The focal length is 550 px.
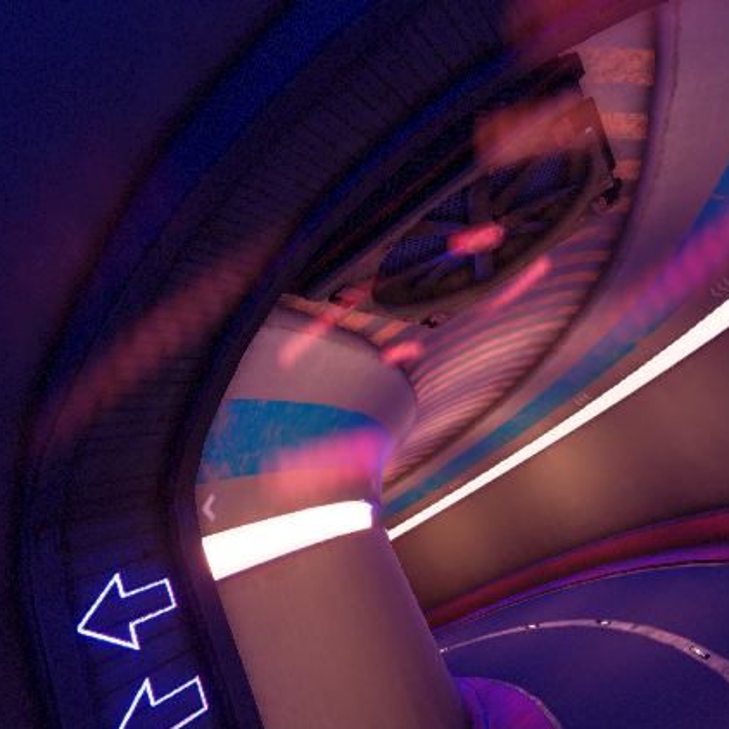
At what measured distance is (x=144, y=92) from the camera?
6.00 m

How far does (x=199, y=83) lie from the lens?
620 cm

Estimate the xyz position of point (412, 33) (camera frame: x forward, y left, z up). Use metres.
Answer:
(6.02, -0.57, 3.86)

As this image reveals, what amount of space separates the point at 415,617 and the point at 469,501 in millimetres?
27280

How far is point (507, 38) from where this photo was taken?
6.51 m

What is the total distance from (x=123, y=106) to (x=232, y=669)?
25.2 feet

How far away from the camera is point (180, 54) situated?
5811 mm

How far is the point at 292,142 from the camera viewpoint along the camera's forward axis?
6.88 m

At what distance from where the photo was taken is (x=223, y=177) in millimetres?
6442

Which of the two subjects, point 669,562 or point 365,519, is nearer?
point 365,519

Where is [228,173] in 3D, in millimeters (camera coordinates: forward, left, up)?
(6433, 1525, 2237)

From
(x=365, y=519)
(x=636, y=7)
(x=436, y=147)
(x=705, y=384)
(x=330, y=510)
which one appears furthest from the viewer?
(x=705, y=384)

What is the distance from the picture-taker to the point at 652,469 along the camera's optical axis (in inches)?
1104

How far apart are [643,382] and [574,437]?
305 inches

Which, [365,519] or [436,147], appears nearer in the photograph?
[436,147]

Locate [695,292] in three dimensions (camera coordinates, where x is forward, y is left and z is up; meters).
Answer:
(18.16, -11.82, 2.55)

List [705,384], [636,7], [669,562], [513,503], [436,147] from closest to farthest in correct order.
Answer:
[636,7]
[436,147]
[705,384]
[669,562]
[513,503]

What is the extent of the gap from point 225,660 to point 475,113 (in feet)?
29.0

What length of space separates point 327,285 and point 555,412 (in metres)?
27.2

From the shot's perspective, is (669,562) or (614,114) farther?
(669,562)

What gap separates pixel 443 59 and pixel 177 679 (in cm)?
897

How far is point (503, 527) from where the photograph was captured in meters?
41.7

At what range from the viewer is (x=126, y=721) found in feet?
25.3
